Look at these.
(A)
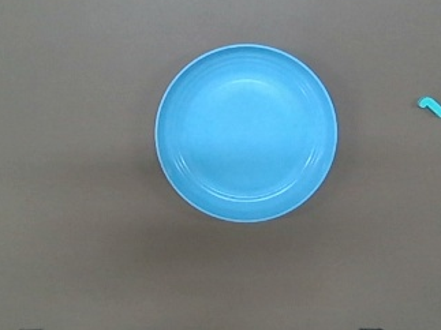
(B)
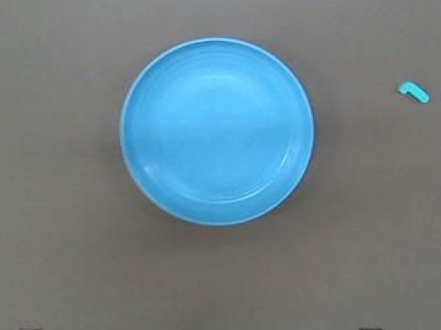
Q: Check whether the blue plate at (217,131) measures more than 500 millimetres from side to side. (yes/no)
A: No.
